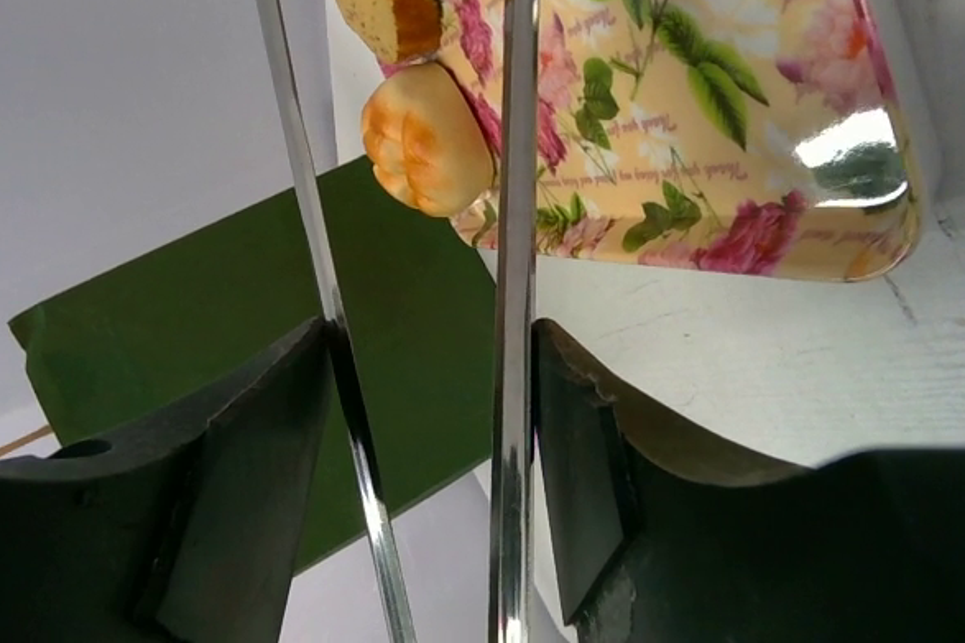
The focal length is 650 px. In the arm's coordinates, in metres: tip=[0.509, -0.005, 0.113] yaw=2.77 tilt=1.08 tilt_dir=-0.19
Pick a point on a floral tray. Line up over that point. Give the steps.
Floral tray: at (724, 125)
Where the gripper would land: (743, 179)
Gap right in the image ≈ -0.012 m
Gap up in the image ≈ 0.009 m
Image right, in the arm's axes = (cos(yaw), sin(yaw)) = (cos(2.77), sin(2.77)) = (-0.932, 0.363)
Image up, in the arm's axes = (-sin(yaw), cos(yaw)) = (-0.363, -0.932)
Move = gap right * image right + gap up * image up = -0.012 * (-0.932, 0.363) + 0.009 * (-0.363, -0.932) = (0.008, -0.013) m
Goal = tip + move = (0.509, -0.005) + (0.008, -0.013) = (0.517, -0.018) m
Distance to move = sqrt(0.008^2 + (-0.013)^2) = 0.015 m
Already lined up (within 0.02 m)? 0.015 < 0.02, so yes
